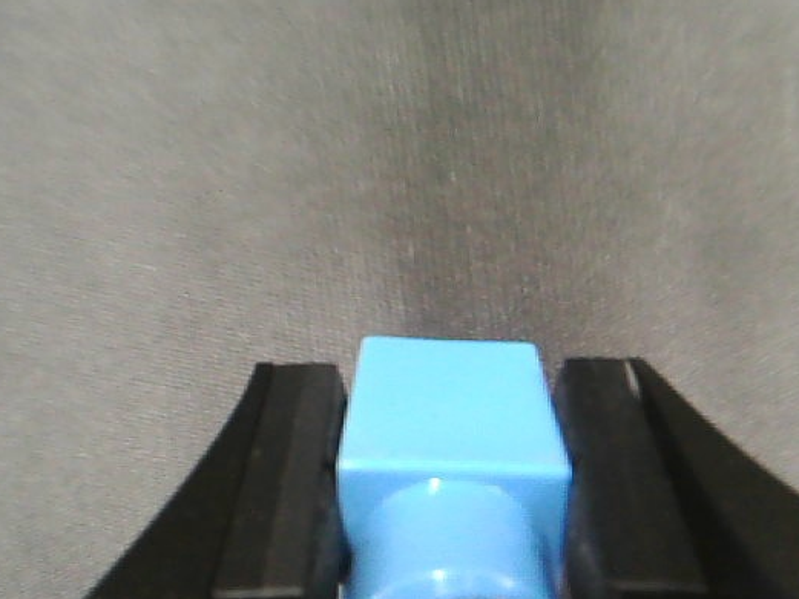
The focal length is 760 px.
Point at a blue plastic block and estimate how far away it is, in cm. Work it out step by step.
Pixel: (453, 468)
Endpoints: (338, 471), (569, 471)
Size in pixels = 569 − 338 = 231 px
Actual size ≈ 2.7 cm
Distance from the camera = focal length × actual size ÷ size in pixels = 760 × 2.7 ÷ 231 = 8.9 cm
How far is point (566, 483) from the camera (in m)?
0.087
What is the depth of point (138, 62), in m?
0.222
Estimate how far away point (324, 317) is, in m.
0.227
